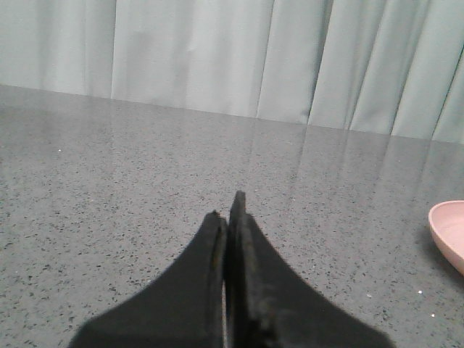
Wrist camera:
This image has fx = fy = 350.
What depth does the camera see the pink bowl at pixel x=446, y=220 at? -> 37.3 cm
